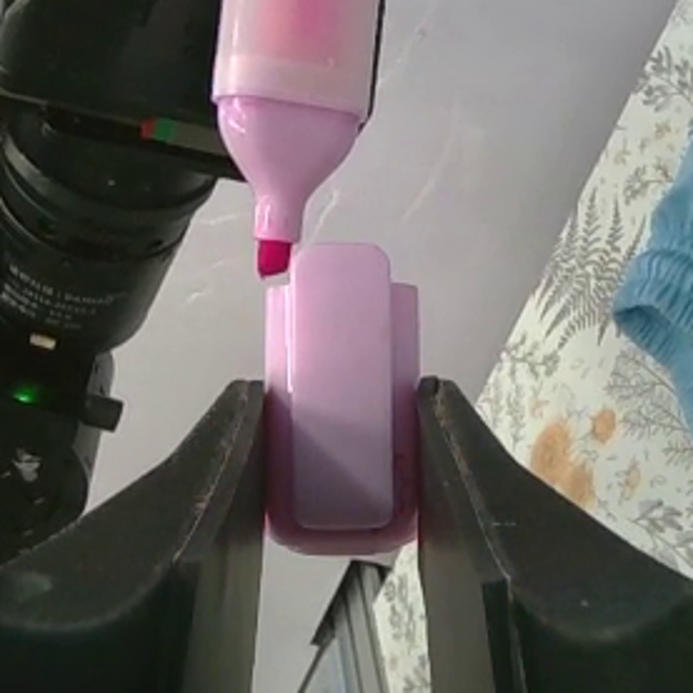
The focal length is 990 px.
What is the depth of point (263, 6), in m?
0.140
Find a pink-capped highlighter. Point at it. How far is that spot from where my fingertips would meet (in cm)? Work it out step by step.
Where the fingertips would meet: pixel (347, 402), depth ~ 14.9 cm
Pink-capped highlighter: pixel (341, 326), depth ~ 14.0 cm
Ahead = object depth - fingertip depth = 14.0 - 14.9 = -0.9 cm
Right of the fingertips ~ -0.1 cm
Down from the fingertips ~ -1.2 cm
Distance = sqrt(ahead**2 + right**2 + down**2) = sqrt((-0.9)**2 + (-0.1)**2 + (-1.2)**2) = 1.5 cm
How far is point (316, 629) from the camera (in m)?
0.833
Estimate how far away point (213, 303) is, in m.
0.689
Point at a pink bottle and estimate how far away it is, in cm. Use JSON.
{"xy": [296, 46], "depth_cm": 14.0}
